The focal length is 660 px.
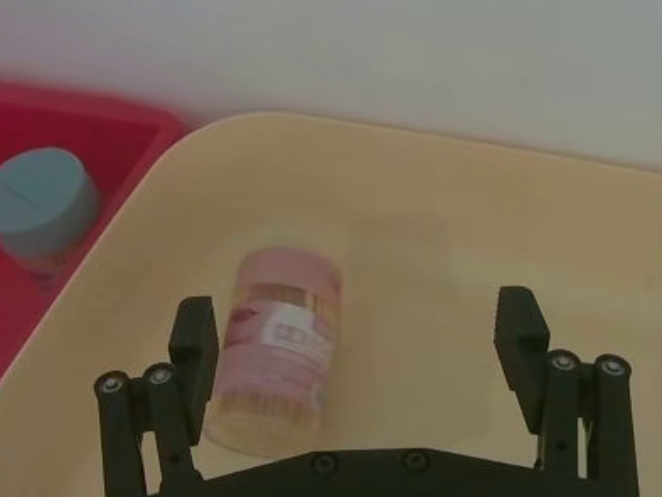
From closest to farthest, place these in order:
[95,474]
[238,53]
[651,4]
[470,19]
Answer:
[651,4], [470,19], [95,474], [238,53]

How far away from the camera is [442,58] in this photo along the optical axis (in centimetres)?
27.0

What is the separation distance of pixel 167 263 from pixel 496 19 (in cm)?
19.0

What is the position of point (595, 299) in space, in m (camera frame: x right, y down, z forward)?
(0.124, 0.023, 0.312)

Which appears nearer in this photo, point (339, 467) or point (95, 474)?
point (339, 467)

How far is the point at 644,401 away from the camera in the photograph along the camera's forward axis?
0.288m

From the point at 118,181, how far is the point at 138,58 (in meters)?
0.070

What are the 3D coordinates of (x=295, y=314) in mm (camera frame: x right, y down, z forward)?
(-15, 27, 282)

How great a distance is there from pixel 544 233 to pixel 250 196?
5.81 inches

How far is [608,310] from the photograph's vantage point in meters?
0.309

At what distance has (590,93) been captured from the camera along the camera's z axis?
0.255m

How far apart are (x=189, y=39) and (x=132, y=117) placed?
2.00 inches

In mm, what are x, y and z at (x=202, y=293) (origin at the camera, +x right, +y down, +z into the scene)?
(-66, 23, 344)

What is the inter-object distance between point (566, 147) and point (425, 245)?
88 mm

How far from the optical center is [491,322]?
0.316m

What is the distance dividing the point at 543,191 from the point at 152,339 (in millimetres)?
196

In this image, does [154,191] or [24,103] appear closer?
[154,191]

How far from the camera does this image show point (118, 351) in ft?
1.000

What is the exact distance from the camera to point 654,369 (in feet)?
0.965

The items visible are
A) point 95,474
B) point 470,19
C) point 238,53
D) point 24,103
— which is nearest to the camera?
point 470,19

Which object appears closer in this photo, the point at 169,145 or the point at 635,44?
the point at 635,44

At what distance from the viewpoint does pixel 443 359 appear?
31.1 cm

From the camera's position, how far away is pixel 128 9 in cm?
31.7
